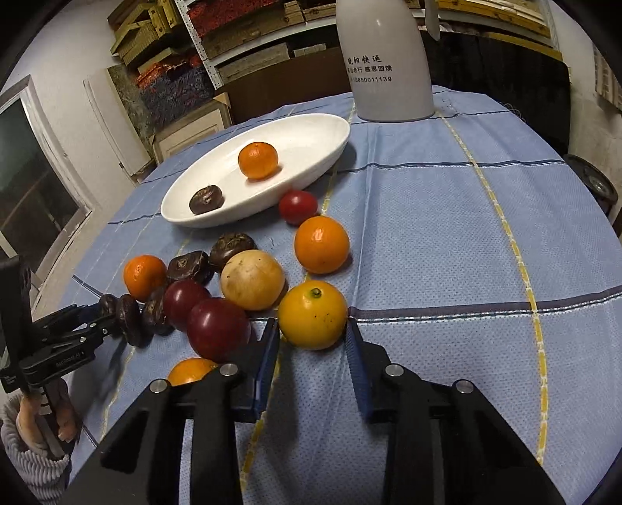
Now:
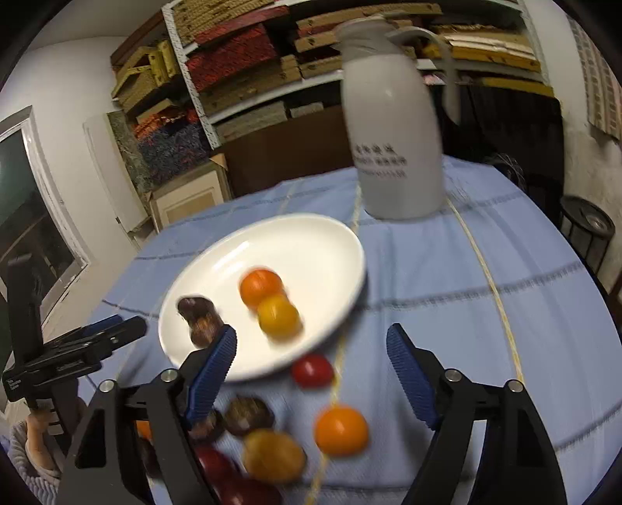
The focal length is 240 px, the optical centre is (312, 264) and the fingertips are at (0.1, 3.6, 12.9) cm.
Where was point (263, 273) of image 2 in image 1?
[259, 143]
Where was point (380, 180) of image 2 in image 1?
[368, 85]
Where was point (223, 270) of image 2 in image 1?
[224, 163]
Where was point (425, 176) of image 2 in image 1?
[410, 82]
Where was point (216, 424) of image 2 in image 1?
[202, 264]
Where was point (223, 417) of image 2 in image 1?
[209, 257]
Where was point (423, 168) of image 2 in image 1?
[408, 75]
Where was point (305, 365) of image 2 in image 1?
[290, 199]
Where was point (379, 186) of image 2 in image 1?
[369, 90]
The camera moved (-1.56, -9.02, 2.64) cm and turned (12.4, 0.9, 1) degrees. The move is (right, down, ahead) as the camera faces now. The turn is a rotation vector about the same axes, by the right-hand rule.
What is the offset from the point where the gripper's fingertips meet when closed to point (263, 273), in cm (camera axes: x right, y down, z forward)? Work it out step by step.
In image 1: (259, 143)
Lens distortion: too large to triangulate
Estimated depth ≈ 24.1 cm
Right of the camera = (x - centre x) × depth / focal length = (263 - 312) × 24.1 / 240 = -4.9 cm
Down from the camera = (y - centre y) × depth / focal length = (273 - 264) × 24.1 / 240 = 0.9 cm
Offset = (right, down, depth) - fingertips = (-4.9, 0.9, 24.1) - (0.1, 3.6, 12.9) = (-5.0, -2.7, 11.2) cm
If I closed now, would that point be between the fingertips? no
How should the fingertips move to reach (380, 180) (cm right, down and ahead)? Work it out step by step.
In image 1: (368, 85)
Lens distortion: too large to triangulate
Estimated depth ≈ 30.7 cm
Right of the camera ≈ 9.3 cm
Down from the camera ≈ -11.6 cm
Offset = (right, down, depth) - fingertips = (9.3, -11.6, 30.7) - (0.1, 3.6, 12.9) = (9.2, -15.2, 17.8) cm
If I closed now, would that point be between the fingertips? no
